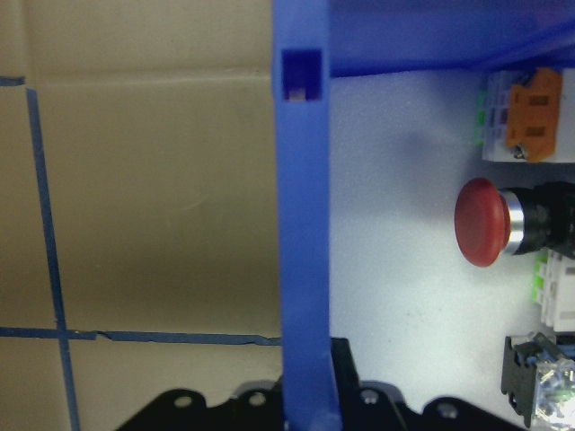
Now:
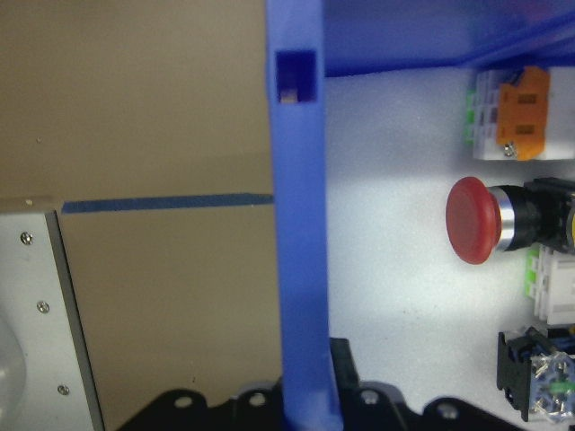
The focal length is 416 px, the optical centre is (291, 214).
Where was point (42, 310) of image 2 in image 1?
out of view
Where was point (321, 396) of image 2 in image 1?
moved
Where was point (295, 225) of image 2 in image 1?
moved
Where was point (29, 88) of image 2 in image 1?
out of view
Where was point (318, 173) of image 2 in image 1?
moved
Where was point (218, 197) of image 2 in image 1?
out of view
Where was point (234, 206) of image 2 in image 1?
out of view
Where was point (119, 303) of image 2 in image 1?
out of view
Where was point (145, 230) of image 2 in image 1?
out of view
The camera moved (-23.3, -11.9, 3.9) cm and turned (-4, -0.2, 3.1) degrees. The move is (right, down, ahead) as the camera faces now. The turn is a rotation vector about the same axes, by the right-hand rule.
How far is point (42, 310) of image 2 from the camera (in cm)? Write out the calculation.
Same point in image 1: out of view, so can't triangulate
Depth ≈ 35.2 cm
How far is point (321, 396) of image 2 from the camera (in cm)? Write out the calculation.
Same point in image 1: it moved, so can't triangulate
Depth ≈ 10.6 cm
